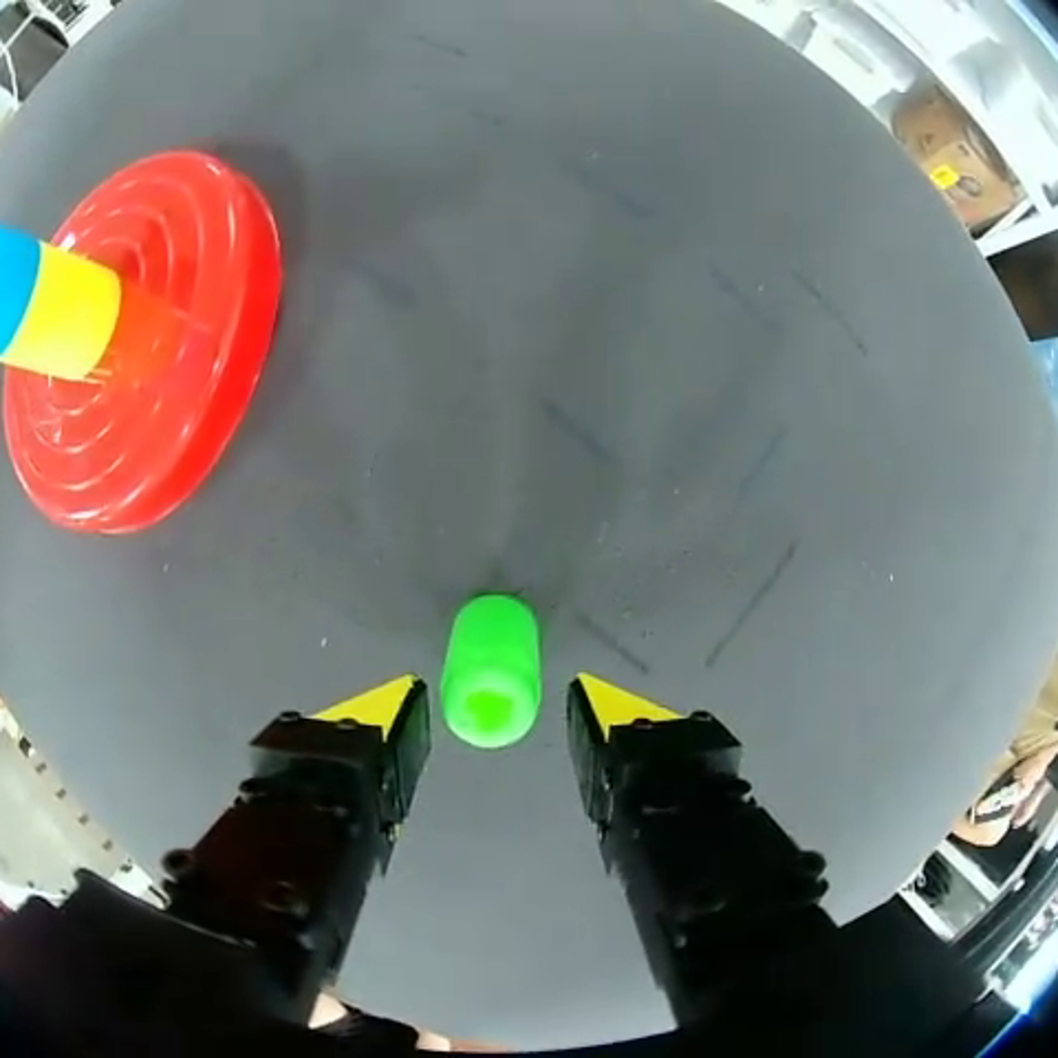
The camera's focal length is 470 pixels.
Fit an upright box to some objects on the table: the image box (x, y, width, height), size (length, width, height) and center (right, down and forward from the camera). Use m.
1. green plastic cup: [441, 595, 101, 154]; [0.026, 0.024, 0.055]; [-0.009, 0.036, 0.130] m

